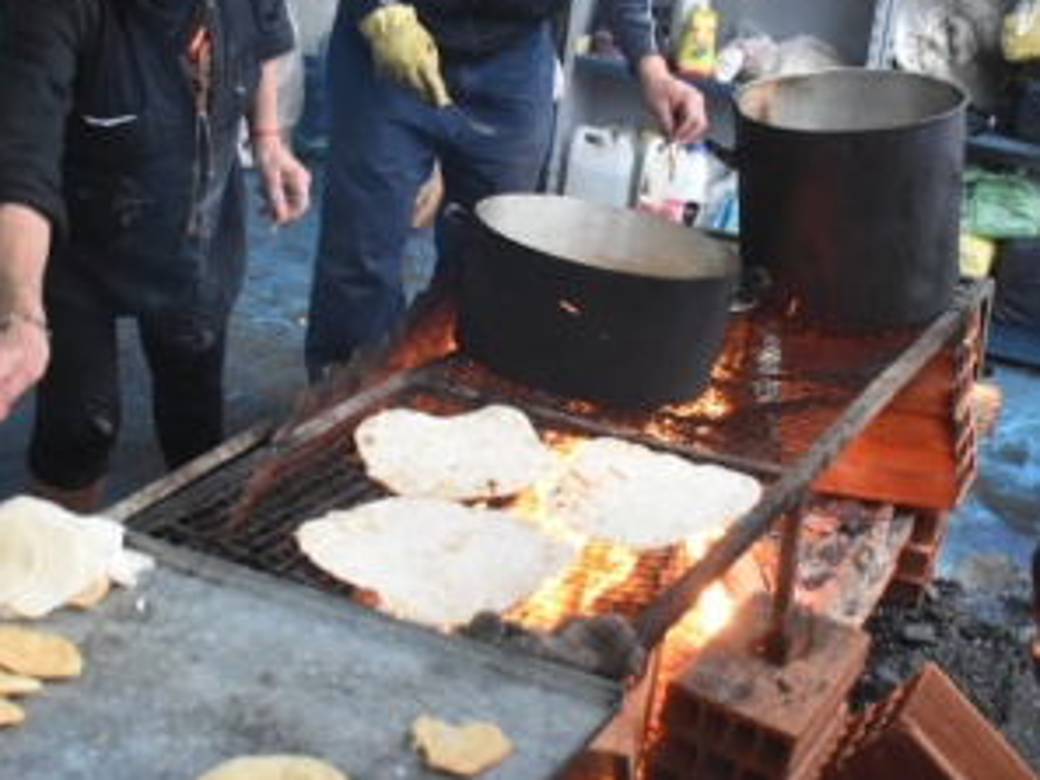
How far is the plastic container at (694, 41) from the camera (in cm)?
555.9
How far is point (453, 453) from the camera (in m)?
2.211
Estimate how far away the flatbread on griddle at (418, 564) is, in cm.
195.4
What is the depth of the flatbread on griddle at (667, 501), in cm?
217.2
